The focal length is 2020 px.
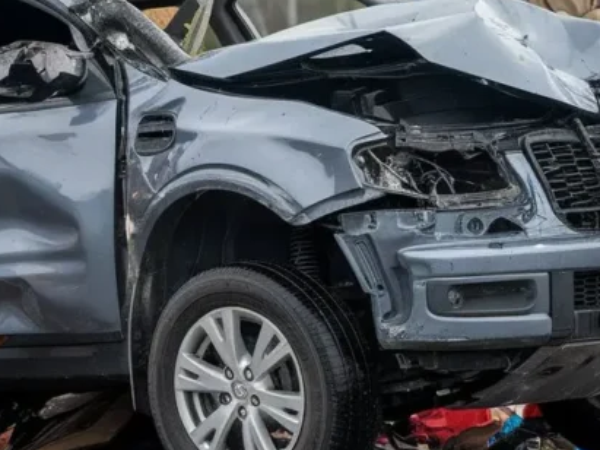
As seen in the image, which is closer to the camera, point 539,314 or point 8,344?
point 539,314

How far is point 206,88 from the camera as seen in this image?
232 inches

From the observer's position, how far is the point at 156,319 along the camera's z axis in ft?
19.6

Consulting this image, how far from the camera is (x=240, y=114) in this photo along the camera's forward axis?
5.75 metres

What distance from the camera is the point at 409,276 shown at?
17.7 ft

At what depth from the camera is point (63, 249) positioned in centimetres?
609

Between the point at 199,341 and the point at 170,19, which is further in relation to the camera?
the point at 170,19

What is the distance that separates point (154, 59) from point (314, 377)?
4.03 feet

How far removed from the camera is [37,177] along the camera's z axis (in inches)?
242

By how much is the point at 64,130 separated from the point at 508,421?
6.22 feet

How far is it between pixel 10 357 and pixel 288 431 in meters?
1.13

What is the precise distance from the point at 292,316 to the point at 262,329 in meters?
0.15

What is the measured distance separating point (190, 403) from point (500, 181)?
108cm

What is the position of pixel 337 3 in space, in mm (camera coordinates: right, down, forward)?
(178, -1034, 9459)

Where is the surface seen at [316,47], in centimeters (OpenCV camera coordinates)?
(5, -50, 569)

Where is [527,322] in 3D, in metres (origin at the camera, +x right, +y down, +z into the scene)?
(0.60, 0.25, 5.36)

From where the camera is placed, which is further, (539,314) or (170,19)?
(170,19)

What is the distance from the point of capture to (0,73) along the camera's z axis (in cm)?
600

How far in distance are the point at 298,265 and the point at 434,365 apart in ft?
1.82

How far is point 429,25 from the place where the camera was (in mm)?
5718

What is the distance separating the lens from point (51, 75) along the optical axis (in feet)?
19.6
